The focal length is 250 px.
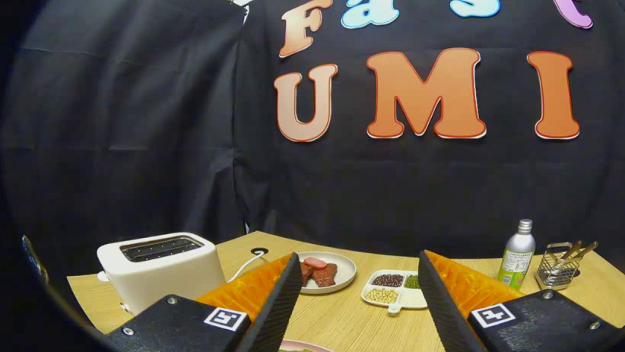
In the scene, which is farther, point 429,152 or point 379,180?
point 379,180

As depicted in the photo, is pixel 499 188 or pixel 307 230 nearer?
pixel 499 188

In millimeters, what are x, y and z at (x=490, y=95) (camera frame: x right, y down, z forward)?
(498, -260, 544)

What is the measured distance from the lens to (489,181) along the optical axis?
0.58 m

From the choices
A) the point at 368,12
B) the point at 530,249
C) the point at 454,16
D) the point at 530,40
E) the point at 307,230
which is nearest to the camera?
the point at 530,249

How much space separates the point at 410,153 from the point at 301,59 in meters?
0.66

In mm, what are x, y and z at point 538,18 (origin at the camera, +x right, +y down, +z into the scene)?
(689, -571, 373)

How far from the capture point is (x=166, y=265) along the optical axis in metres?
0.30

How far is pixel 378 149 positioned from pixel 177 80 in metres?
0.97

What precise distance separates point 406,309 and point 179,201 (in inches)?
40.15

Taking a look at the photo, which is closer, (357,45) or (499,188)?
(499,188)

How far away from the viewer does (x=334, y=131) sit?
886 mm

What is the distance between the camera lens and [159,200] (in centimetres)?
93.8

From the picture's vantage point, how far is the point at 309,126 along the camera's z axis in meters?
0.96

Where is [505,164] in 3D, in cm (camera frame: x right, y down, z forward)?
(53.0, -2.5, 54.4)

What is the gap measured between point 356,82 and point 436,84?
11.16 inches

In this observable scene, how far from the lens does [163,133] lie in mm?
939

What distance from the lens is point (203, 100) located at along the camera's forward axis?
43.17 inches

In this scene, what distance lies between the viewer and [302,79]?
960 millimetres

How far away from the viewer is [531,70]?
0.45 metres

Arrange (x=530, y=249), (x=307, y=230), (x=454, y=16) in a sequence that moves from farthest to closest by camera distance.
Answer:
(x=307, y=230) > (x=454, y=16) > (x=530, y=249)

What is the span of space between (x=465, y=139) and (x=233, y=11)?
58.92 inches

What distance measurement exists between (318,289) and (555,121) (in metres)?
0.79
